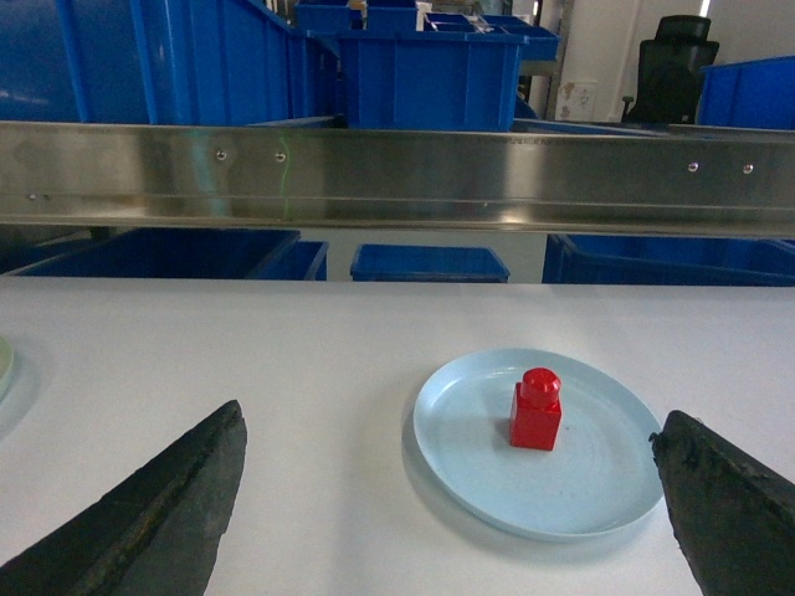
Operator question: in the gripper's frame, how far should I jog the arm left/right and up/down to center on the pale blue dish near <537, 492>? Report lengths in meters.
Aligning the claw with the pale blue dish near <537, 492> in the end effector's frame takes 0.075m to the right and 0.202m down.

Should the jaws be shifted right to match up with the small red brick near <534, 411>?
Yep.

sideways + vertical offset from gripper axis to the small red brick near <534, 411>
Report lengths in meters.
It's 0.077m to the right and 0.165m down in the gripper's frame.

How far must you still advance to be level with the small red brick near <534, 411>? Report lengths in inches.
Close to 7.4in.

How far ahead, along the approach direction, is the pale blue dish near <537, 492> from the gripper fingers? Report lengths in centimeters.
15.0cm forward.

